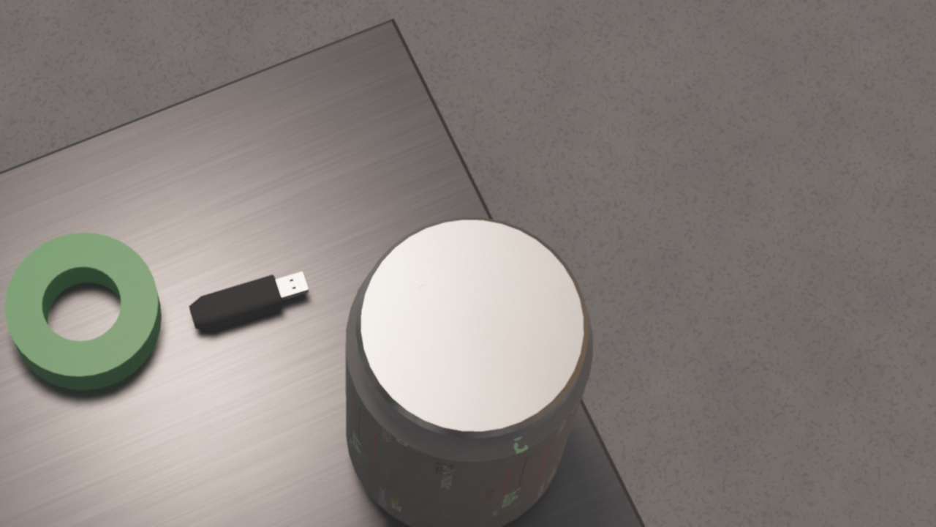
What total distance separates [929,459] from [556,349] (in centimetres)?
100.7

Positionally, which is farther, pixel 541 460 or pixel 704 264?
pixel 704 264

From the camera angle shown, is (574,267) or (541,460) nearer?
(541,460)

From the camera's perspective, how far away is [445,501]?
2.721 feet

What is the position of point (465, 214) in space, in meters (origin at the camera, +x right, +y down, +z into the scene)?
(-0.001, -0.021, 0.935)

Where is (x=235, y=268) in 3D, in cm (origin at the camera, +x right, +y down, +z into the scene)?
(-9.8, 0.2, 92.1)

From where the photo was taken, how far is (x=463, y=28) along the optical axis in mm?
1822

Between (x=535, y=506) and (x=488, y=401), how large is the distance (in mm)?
142

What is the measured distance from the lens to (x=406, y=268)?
777mm

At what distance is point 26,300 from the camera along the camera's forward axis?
891 mm

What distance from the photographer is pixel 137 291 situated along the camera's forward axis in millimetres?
895

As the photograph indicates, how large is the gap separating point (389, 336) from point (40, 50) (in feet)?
3.60

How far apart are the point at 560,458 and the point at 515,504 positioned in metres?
0.03

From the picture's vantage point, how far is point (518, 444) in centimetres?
77.5

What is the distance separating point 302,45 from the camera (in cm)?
180.9

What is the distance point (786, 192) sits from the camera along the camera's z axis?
1.79 meters

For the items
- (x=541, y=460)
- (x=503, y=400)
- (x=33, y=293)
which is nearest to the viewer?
(x=503, y=400)

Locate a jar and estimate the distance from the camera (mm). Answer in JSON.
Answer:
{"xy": [464, 372], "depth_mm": 764}
